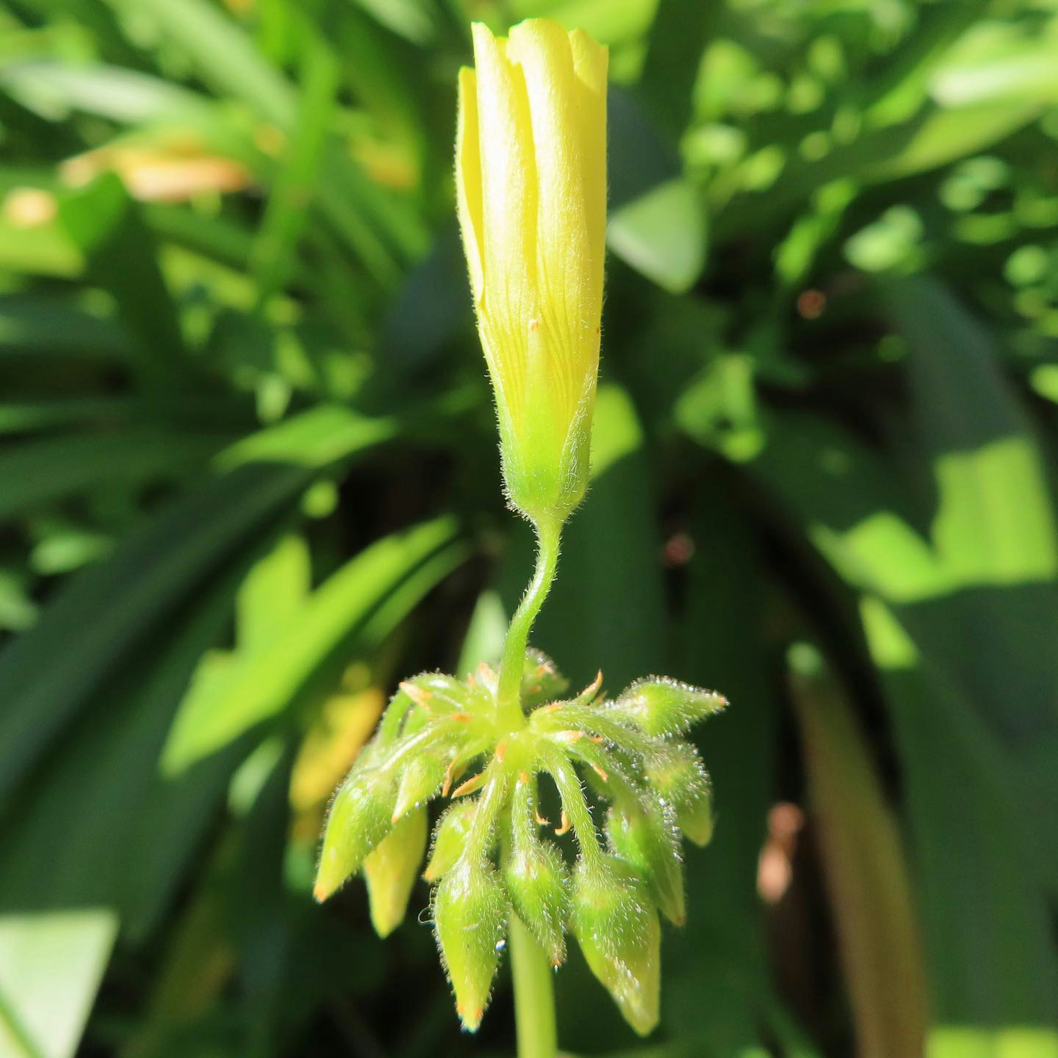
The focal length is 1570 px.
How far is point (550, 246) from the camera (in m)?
0.073
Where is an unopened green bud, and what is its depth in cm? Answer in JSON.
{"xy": [620, 939], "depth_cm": 7.6}
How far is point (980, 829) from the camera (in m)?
0.111
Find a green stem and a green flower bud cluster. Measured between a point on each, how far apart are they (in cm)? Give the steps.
Green stem: pixel (524, 624), depth ≈ 7.4 cm
Green flower bud cluster: pixel (512, 825), depth ≈ 7.6 cm
Gap in the image plane ≈ 1.0 cm
Depth gap = 7.6 - 7.4 = 0.2 cm
Distance = √(gap in the image plane² + depth gap²) = √(1.0² + 0.2²) = 1.0 cm
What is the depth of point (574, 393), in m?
0.075
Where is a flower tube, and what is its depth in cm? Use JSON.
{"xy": [536, 248], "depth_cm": 7.3}
